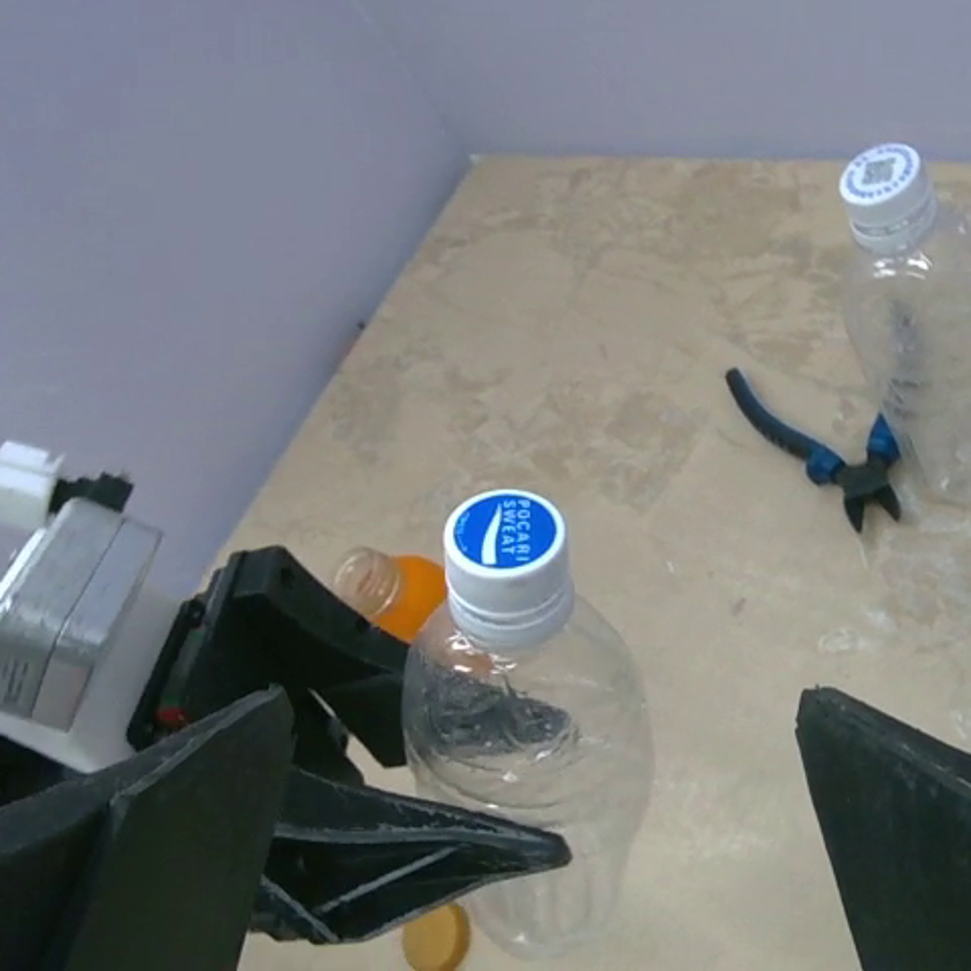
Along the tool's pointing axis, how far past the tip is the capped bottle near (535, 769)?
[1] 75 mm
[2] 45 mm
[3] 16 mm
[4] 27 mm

[2] 45 mm

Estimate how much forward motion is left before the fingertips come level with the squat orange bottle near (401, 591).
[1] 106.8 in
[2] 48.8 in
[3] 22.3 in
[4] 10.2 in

[4] 10.2 in

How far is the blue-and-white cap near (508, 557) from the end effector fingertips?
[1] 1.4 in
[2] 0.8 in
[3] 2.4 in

[3] 2.4 in

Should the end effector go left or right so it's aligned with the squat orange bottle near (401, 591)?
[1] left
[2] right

[1] left

